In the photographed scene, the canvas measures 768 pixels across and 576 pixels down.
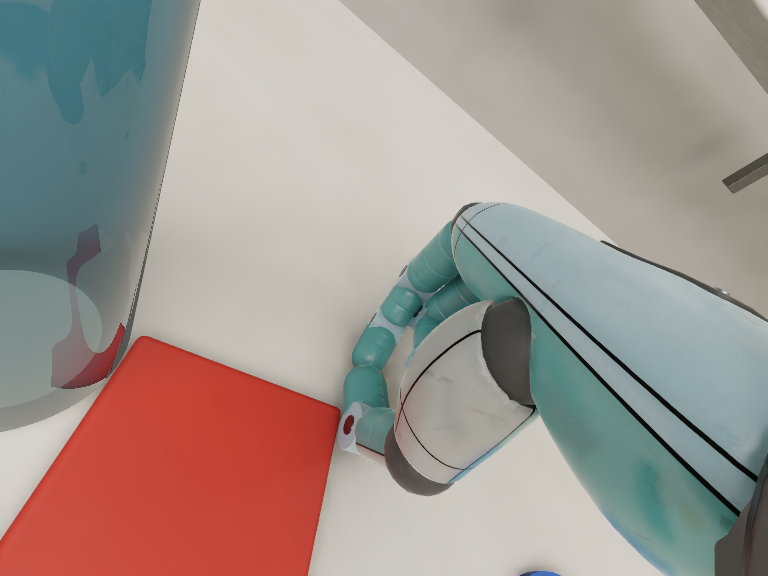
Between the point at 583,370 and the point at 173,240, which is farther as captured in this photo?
the point at 173,240

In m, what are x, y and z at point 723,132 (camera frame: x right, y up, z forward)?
(1.076, 0.493, 1.154)

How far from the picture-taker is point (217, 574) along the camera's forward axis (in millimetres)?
116

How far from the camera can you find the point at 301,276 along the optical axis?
205 mm

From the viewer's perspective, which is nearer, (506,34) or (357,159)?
(357,159)

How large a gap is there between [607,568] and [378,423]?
0.202 metres

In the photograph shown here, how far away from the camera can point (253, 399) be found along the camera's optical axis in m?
0.150

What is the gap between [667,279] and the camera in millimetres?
72

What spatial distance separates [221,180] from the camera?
208 mm

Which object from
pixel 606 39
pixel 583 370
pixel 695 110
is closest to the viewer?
pixel 583 370

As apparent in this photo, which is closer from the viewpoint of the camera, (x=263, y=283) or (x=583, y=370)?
(x=583, y=370)

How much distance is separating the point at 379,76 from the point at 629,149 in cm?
120.6

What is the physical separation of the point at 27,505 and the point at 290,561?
0.080m

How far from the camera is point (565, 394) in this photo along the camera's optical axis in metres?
0.068

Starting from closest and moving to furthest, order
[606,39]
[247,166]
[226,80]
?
[247,166] < [226,80] < [606,39]

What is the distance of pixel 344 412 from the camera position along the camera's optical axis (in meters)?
0.163

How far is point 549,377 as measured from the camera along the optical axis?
0.072m

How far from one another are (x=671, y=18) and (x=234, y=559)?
4.822 ft

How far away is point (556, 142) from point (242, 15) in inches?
48.81

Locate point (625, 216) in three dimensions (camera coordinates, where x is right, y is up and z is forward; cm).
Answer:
(93.5, 27.7, 141.1)

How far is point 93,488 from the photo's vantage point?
0.362ft

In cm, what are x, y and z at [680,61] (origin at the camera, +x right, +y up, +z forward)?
(86.1, 65.8, 105.7)
